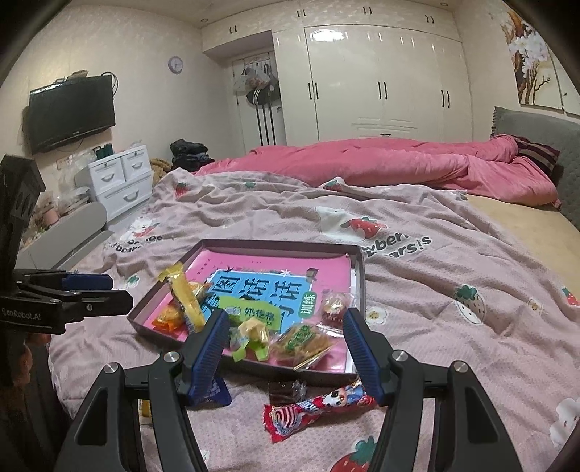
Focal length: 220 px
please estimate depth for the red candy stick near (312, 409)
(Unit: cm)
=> Approximately 15.3 centimetres.
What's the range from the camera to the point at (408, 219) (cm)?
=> 43.2 centimetres or so.
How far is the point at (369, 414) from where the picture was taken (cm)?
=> I'd say 14.3 centimetres.
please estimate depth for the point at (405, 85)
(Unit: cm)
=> Somewhere near 170.5 centimetres.
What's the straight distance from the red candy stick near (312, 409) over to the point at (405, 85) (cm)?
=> They're about 285.9 centimetres apart.
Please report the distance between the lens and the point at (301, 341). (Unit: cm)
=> Estimated at 20.3 centimetres.
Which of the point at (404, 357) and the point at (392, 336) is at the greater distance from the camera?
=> It's the point at (392, 336).
